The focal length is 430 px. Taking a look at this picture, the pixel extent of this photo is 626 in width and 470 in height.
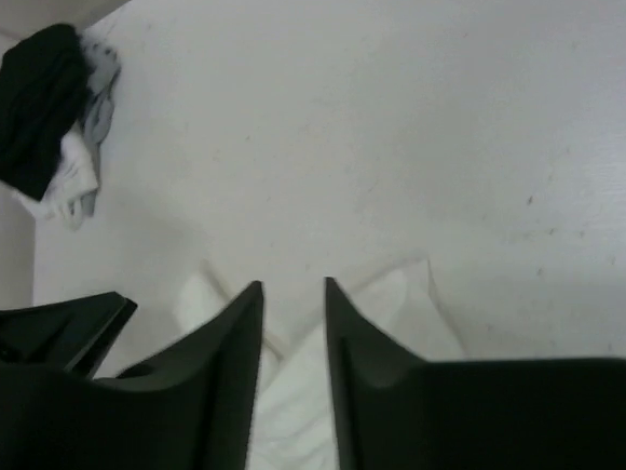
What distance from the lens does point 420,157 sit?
0.280 m

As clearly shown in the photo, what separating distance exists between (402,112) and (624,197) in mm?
138

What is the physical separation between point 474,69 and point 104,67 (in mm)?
424

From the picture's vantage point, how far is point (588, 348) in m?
0.222

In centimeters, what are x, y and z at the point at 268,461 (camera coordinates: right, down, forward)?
(-3.7, 18.7, 34.7)

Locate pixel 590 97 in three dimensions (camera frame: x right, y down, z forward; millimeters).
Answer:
(148, -73, 226)

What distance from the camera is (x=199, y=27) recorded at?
0.421m

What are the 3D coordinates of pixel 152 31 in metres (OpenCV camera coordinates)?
(-0.180, -0.228, 0.470)

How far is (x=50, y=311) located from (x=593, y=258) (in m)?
0.351

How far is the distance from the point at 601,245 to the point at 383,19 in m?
0.203

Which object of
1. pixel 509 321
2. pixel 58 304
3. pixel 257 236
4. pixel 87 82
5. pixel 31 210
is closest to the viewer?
pixel 509 321

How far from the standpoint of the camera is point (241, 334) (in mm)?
100

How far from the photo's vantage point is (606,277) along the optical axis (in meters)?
0.219

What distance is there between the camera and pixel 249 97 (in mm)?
375

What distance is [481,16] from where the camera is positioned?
0.855 feet

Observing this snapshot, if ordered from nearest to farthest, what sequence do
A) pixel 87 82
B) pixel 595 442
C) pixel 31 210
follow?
1. pixel 595 442
2. pixel 87 82
3. pixel 31 210

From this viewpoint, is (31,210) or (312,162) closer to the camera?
(312,162)

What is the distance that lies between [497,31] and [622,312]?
0.173m

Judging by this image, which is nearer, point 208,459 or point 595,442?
point 595,442

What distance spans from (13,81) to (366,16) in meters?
0.473

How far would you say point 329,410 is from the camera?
0.314 meters

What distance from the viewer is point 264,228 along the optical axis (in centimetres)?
35.9
